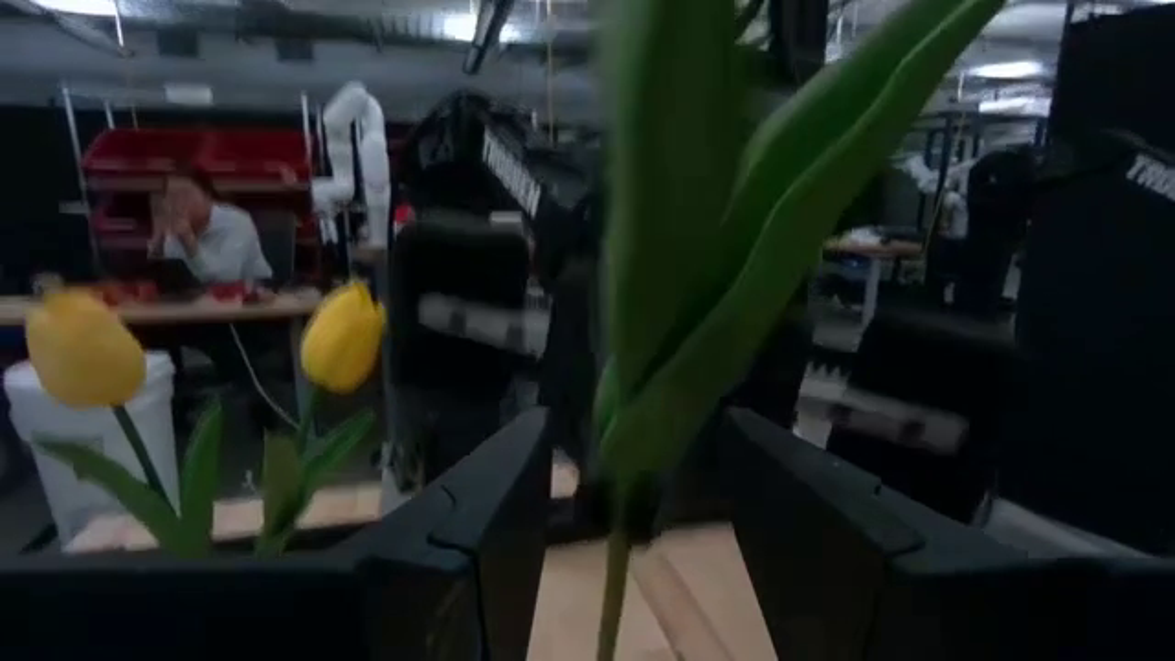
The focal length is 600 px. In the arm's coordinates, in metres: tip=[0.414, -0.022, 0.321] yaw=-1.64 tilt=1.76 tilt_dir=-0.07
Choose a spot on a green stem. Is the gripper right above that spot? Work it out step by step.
Green stem: pixel (617, 538)
Going straight down, the gripper lands at: (646, 500)
Offset right in the image ≈ -0.005 m
Offset up in the image ≈ 0.003 m
Image right, in the arm's axes = (cos(yaw), sin(yaw)) = (cos(-1.64), sin(-1.64)) = (-0.069, -0.998)
Image up, in the arm's axes = (-sin(yaw), cos(yaw)) = (0.998, -0.069)
Move = offset right * image right + offset up * image up = -0.005 * (-0.069, -0.998) + 0.003 * (0.998, -0.069) = (0.003, 0.005) m
Goal = tip + move = (0.414, -0.022) + (0.003, 0.005) = (0.417, -0.017) m
Length of the move = sqrt(0.003^2 + 0.005^2) = 0.006 m
Lined up (within 0.02 m)? 0.006 < 0.02, so yes
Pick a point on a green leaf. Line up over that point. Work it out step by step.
Green leaf: pixel (202, 459)
Going straight down, the gripper lands at: (646, 500)
Offset right in the image ≈ -0.193 m
Offset up in the image ≈ 0.157 m
Image right, in the arm's axes = (cos(yaw), sin(yaw)) = (cos(-1.64), sin(-1.64)) = (-0.069, -0.998)
Image up, in the arm's axes = (-sin(yaw), cos(yaw)) = (0.998, -0.069)
Move = offset right * image right + offset up * image up = -0.193 * (-0.069, -0.998) + 0.157 * (0.998, -0.069) = (0.170, 0.182) m
Goal = tip + move = (0.414, -0.022) + (0.170, 0.182) = (0.584, 0.160) m
Length of the move = sqrt(0.170^2 + 0.182^2) = 0.249 m
Lined up before the move (within 0.02 m)? 0.249 >= 0.02, so no
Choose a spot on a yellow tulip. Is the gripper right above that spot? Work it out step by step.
Yellow tulip: pixel (87, 358)
Going straight down, the gripper lands at: (646, 500)
Offset right in the image ≈ -0.209 m
Offset up in the image ≈ 0.120 m
Image right, in the arm's axes = (cos(yaw), sin(yaw)) = (cos(-1.64), sin(-1.64)) = (-0.069, -0.998)
Image up, in the arm's axes = (-sin(yaw), cos(yaw)) = (0.998, -0.069)
Move = offset right * image right + offset up * image up = -0.209 * (-0.069, -0.998) + 0.120 * (0.998, -0.069) = (0.134, 0.200) m
Goal = tip + move = (0.414, -0.022) + (0.134, 0.200) = (0.548, 0.178) m
Length of the move = sqrt(0.134^2 + 0.200^2) = 0.241 m
Lined up (within 0.02 m)? 0.241 >= 0.02, so no
